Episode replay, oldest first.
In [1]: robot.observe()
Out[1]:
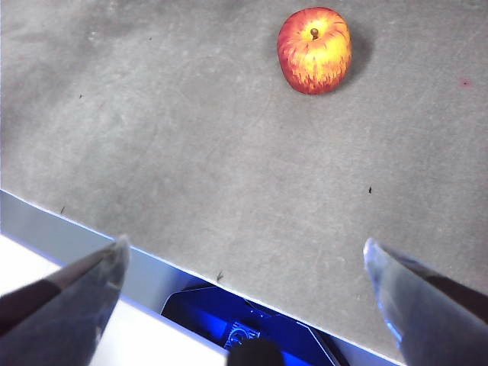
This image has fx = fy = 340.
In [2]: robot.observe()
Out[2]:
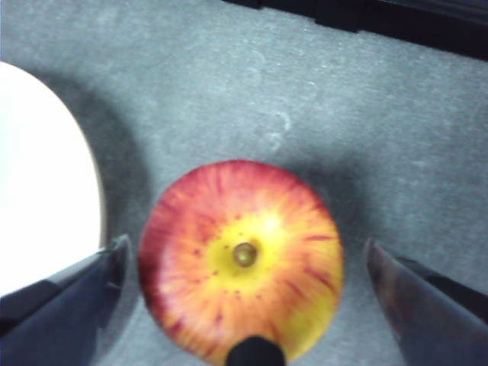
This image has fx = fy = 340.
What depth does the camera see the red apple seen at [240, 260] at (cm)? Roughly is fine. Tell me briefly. The red apple seen at [240, 260] is at a depth of 10 cm.
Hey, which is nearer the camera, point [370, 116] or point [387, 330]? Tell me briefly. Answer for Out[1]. Depth-wise, of point [370, 116] and point [387, 330], the nearer is point [387, 330].
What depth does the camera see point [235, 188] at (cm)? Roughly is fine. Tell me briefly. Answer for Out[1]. Point [235, 188] lies at roughly 36 cm from the camera.
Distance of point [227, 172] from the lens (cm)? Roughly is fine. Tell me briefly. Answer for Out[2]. Seen from the camera, point [227, 172] lies at a depth of 11 cm.
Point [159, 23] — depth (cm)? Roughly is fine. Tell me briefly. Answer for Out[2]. Point [159, 23] is at a depth of 21 cm.
